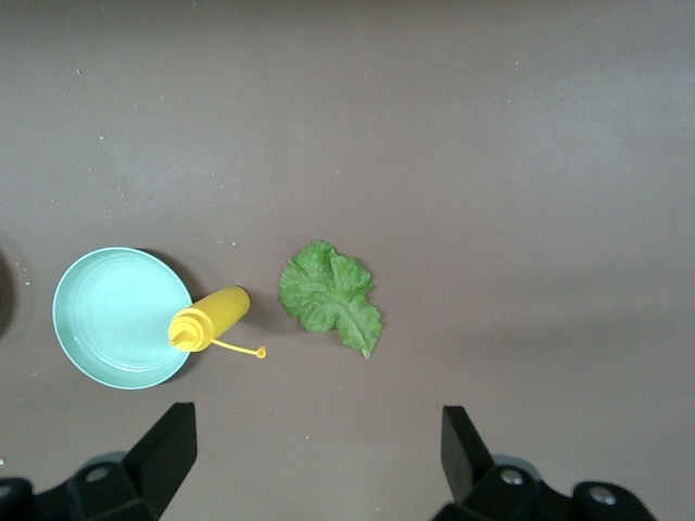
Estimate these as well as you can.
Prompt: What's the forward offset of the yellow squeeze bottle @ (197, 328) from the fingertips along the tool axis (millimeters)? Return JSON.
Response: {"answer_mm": 262}

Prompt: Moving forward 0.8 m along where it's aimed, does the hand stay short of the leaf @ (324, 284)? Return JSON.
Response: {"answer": false}

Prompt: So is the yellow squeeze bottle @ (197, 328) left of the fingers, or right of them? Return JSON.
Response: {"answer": "left"}

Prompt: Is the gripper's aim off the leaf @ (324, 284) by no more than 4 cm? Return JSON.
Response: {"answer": true}

